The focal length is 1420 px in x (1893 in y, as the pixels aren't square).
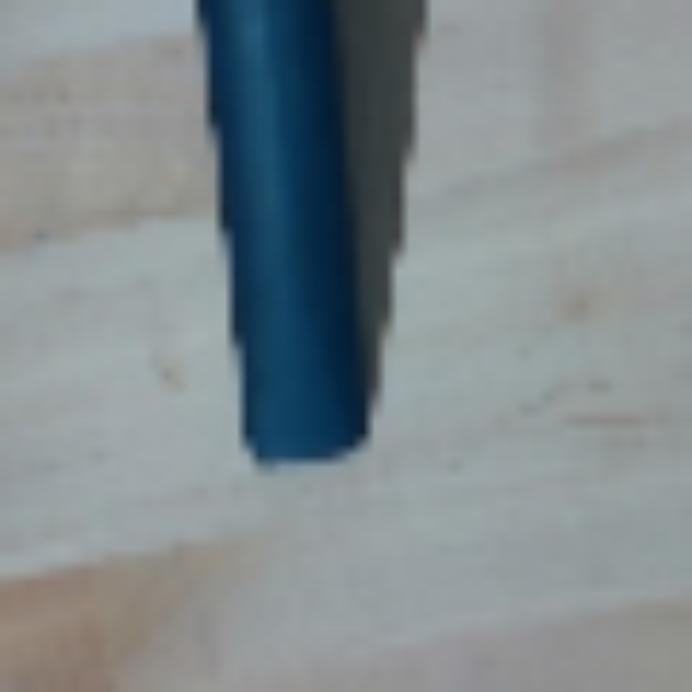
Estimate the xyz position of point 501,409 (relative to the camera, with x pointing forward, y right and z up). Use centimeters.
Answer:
(37.3, 4.1, -1.3)

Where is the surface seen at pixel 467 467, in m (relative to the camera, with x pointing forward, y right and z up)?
(0.380, 0.032, -0.024)

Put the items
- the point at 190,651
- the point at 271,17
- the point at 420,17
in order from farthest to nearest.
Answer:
the point at 190,651
the point at 420,17
the point at 271,17

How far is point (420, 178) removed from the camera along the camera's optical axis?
0.35m

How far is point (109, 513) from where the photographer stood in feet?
1.29

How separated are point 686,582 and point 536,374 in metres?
0.07

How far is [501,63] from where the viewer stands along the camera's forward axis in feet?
1.11

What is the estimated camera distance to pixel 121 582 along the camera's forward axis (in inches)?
15.76

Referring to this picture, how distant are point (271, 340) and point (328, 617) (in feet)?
0.76

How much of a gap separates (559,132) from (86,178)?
0.381 feet

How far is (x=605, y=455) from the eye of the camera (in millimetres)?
376

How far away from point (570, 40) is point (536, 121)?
0.057 ft

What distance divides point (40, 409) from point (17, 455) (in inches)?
0.50

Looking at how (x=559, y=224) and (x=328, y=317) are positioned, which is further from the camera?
(x=559, y=224)

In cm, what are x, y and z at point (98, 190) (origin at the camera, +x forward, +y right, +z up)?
(35.7, -6.1, 2.9)

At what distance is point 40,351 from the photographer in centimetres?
37.5

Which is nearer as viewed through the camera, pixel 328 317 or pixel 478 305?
pixel 328 317

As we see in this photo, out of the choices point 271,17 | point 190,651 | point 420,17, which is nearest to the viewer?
point 271,17

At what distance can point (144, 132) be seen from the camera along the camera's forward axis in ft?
1.15

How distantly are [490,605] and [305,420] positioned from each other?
22.7cm

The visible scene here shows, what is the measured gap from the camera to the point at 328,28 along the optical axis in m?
0.17

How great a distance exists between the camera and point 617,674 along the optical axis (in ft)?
1.32

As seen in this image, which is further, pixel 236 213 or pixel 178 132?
pixel 178 132
